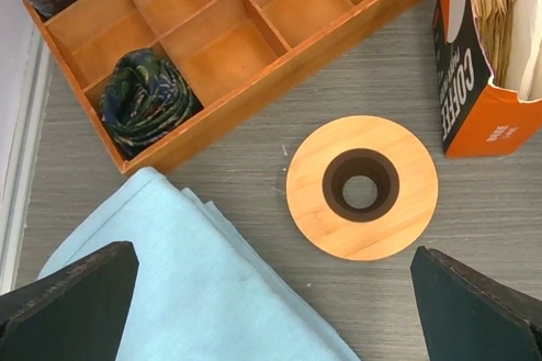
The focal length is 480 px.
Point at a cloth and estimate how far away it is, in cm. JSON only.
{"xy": [150, 103], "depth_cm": 38.0}
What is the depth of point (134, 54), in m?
0.385
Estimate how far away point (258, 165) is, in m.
0.422
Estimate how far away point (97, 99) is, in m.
0.416
